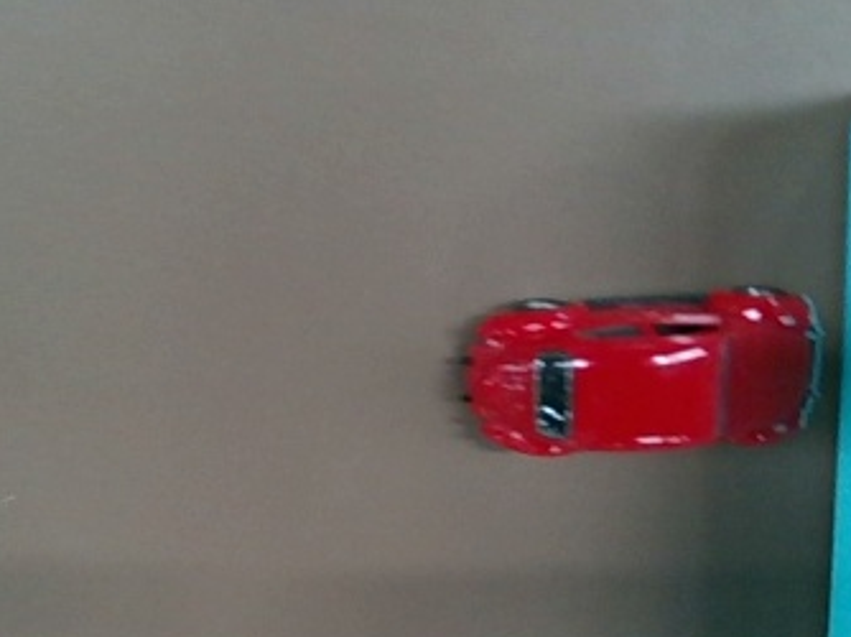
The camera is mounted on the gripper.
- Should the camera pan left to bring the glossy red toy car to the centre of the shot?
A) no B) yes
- A)
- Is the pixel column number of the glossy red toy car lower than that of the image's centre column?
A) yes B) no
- B)
